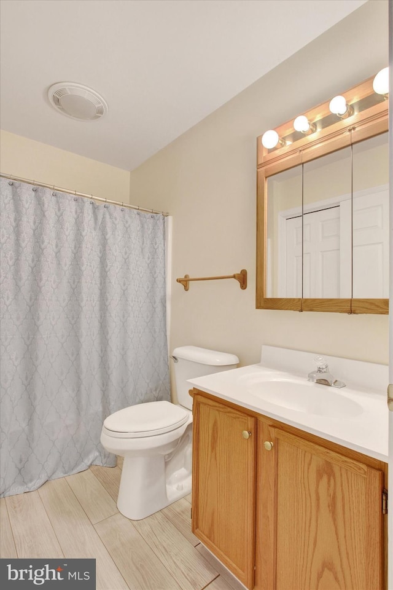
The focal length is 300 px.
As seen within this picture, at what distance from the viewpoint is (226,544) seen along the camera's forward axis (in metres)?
1.10

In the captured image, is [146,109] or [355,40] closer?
[355,40]

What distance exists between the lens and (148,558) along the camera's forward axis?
127 cm

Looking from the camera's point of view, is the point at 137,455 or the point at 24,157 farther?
the point at 24,157

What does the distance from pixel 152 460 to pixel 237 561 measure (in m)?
0.63

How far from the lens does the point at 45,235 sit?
5.94 feet

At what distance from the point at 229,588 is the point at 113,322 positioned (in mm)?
1486

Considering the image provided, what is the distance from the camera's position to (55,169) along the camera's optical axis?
7.97ft

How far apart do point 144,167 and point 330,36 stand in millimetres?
1704

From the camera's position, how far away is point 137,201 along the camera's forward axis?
2.77m

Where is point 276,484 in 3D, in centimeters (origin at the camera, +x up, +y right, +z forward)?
(-59, 25, 93)

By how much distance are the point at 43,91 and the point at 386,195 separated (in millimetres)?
1958

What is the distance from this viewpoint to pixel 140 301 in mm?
2199

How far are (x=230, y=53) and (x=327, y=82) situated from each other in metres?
0.52

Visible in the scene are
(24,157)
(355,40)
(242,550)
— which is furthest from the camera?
(24,157)

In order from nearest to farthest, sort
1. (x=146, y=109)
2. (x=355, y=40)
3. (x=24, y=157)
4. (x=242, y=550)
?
(x=242, y=550) < (x=355, y=40) < (x=146, y=109) < (x=24, y=157)

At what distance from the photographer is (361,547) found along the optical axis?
0.73 meters

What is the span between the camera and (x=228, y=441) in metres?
1.09

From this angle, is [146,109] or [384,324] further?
[146,109]

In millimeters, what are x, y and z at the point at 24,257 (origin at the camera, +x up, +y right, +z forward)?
(224, -1016, 1749)

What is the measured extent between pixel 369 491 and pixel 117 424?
1.13m

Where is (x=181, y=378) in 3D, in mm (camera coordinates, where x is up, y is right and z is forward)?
(-537, -96, 1894)

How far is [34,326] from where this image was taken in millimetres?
1774
